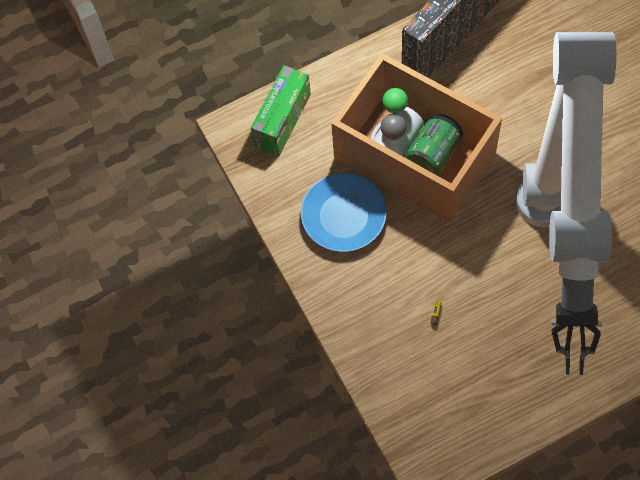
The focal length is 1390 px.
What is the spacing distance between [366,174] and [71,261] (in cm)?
127.6

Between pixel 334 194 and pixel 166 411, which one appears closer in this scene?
pixel 334 194

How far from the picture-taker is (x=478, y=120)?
2.985 metres

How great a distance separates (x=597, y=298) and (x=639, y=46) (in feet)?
2.050

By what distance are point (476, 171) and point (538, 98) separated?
27.3 centimetres

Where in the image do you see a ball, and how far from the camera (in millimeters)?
(393,126), 2977 millimeters

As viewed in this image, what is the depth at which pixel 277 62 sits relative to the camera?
425.6 centimetres

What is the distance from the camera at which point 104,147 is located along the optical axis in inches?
164.20

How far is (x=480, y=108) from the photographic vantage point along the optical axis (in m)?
2.952

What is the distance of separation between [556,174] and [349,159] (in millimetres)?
483

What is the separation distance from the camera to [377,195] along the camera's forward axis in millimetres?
3048

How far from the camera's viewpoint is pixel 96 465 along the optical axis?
3805 mm

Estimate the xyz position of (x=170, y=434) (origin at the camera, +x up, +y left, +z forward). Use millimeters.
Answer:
(-534, 410, 3829)

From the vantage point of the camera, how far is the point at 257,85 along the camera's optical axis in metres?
4.229

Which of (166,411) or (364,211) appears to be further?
(166,411)

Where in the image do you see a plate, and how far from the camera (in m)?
[343,212], 3.055 m

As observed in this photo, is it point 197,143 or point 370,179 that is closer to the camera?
point 370,179

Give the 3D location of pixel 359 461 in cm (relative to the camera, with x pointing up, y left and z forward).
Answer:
(-60.0, -10.7, 377.9)

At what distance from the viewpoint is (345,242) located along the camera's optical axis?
302.2 cm
